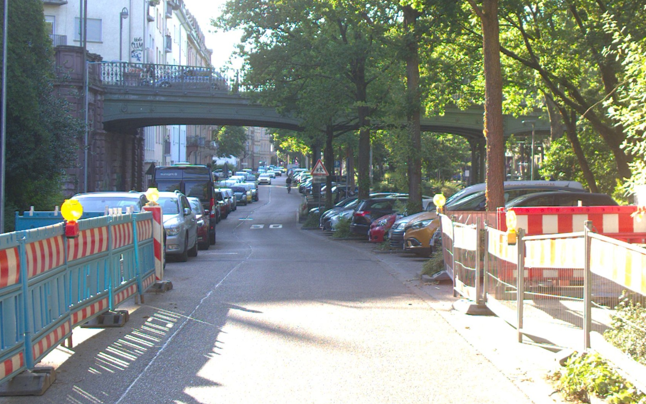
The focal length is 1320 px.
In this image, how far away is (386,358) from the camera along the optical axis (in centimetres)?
1140

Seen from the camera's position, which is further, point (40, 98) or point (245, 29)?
point (245, 29)

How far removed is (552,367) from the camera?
423 inches

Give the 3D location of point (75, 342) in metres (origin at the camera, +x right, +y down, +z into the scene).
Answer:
(-2.14, 1.21, 11.36)

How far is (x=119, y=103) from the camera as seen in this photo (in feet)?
202

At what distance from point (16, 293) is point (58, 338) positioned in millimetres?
1488

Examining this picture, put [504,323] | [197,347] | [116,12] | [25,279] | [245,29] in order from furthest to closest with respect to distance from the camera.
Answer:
[116,12] → [245,29] → [504,323] → [197,347] → [25,279]

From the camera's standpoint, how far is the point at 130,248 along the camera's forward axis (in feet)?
47.8

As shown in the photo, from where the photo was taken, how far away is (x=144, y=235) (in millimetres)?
15908

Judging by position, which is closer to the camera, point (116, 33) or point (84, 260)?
point (84, 260)

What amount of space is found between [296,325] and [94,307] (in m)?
2.26

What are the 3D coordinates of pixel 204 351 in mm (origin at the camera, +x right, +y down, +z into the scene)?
(-1010, 1276, 11279)

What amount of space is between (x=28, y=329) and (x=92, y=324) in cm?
328

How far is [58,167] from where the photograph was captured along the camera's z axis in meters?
38.4

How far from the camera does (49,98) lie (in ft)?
125

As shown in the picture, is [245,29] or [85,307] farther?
[245,29]

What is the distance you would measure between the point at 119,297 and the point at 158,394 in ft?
15.6

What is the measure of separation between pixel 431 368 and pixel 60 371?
3015 millimetres

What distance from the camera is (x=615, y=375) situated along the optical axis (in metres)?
8.73

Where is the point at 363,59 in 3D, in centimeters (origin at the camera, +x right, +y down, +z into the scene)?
(137, -477, 4430)

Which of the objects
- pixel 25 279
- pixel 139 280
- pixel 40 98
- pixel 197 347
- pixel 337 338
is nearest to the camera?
pixel 25 279

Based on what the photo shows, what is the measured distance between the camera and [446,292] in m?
18.5

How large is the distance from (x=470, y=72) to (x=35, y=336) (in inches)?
1685
